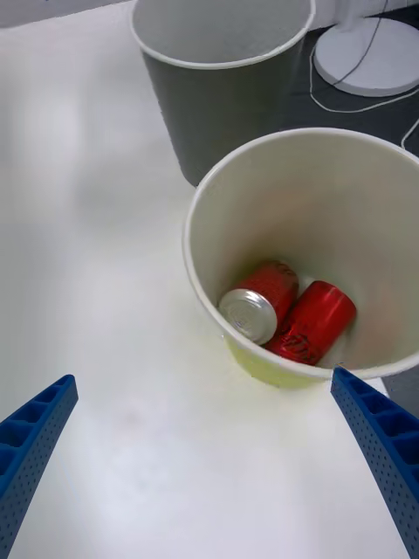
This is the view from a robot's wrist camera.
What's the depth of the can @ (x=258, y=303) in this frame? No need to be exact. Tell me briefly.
Roughly 36 cm.

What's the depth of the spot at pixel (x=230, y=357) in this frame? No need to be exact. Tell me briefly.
Roughly 46 cm.

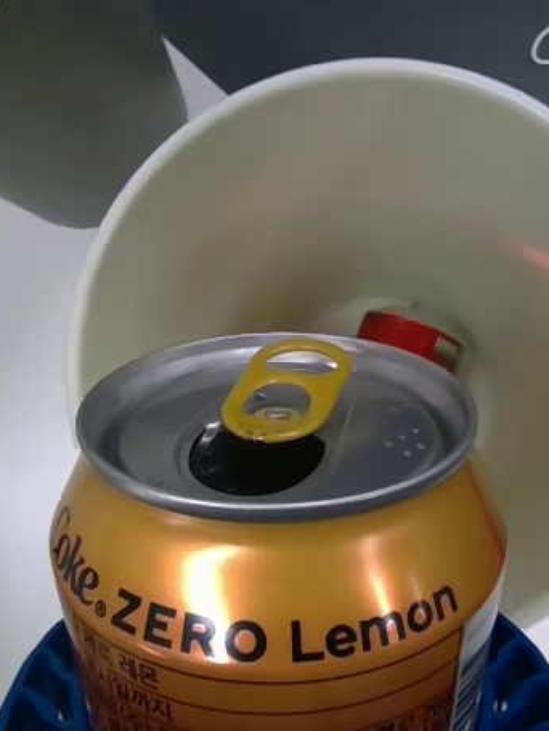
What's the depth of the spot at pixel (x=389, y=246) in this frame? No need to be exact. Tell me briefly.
Roughly 35 cm.

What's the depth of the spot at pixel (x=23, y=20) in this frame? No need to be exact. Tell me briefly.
Roughly 29 cm.

